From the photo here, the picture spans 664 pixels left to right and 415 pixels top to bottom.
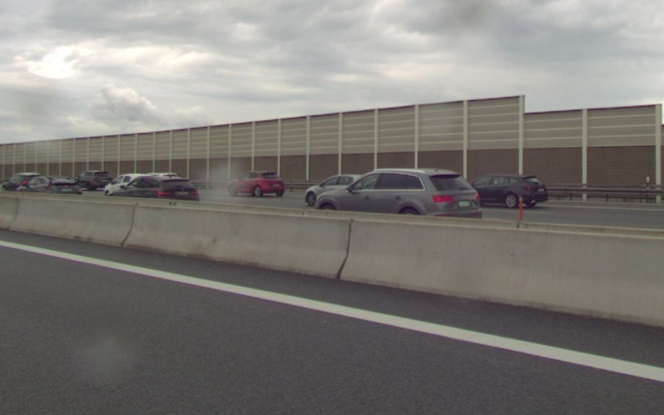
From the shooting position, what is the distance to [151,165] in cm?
7568

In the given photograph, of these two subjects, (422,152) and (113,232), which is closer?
(113,232)

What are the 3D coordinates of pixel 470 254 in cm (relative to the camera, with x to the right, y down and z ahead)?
(160, 52, 766)

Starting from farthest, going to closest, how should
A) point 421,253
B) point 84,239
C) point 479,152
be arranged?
point 479,152
point 84,239
point 421,253

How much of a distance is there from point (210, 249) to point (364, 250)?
341 centimetres

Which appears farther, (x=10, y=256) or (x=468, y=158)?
(x=468, y=158)

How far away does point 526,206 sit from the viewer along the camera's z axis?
11.8 meters

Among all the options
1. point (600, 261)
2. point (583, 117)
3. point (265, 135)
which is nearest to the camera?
point (600, 261)

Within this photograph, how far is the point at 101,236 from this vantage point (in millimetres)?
14274

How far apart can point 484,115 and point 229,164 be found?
29267 millimetres

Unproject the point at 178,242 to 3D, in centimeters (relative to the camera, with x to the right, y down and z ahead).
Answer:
(-265, 58, 1218)

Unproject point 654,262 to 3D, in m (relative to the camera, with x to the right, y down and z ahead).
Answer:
(3.08, 0.52, 6.17)

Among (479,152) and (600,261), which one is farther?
(479,152)

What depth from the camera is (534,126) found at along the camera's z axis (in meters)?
37.2

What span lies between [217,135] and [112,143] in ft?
76.8

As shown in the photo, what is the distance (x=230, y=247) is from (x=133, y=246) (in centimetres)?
300

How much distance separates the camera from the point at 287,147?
55.4 meters

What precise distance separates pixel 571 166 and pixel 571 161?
233 millimetres

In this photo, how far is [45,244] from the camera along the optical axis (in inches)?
610

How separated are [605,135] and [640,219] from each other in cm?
1221

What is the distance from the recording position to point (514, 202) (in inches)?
467

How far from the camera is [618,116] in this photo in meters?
33.6

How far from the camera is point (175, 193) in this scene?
2499 centimetres
